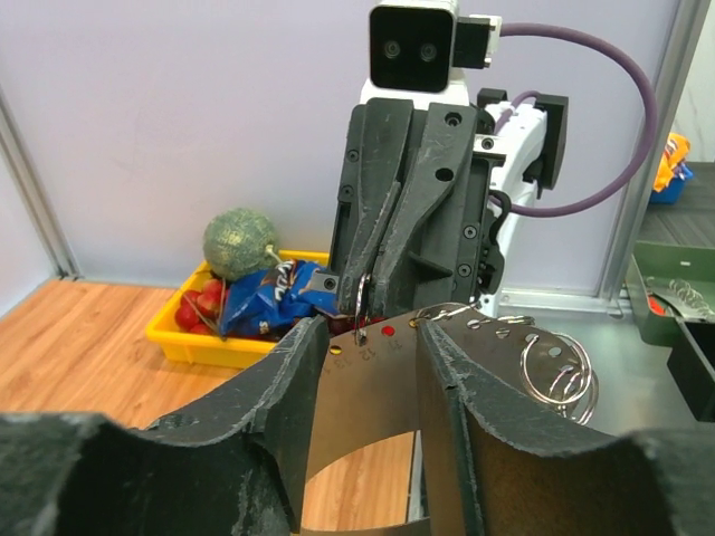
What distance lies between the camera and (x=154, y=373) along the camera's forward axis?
0.696m

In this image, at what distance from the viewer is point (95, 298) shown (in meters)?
0.858

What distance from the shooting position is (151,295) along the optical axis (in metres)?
0.860

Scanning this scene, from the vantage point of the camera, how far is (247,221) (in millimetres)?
752

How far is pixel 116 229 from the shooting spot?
91.2 cm

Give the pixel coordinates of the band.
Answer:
(370, 390)

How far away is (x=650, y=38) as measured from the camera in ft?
1.972

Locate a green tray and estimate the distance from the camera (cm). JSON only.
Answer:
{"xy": [711, 279], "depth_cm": 80.0}

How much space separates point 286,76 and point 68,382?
539 millimetres

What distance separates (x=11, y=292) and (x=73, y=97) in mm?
361

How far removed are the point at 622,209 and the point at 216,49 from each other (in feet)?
2.129

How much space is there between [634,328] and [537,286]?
161 mm

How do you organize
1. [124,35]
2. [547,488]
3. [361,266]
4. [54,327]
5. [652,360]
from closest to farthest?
1. [547,488]
2. [361,266]
3. [652,360]
4. [124,35]
5. [54,327]

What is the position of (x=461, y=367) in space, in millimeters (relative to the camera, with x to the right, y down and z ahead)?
(22, 21, 103)

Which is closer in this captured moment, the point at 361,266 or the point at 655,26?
the point at 361,266

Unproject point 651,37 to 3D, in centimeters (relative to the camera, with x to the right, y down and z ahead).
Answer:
(37.4, -29.3, 60.0)

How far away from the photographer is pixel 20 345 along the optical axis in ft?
2.495

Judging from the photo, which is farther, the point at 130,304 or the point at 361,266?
the point at 130,304

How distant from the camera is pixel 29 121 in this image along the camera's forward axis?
0.822 meters
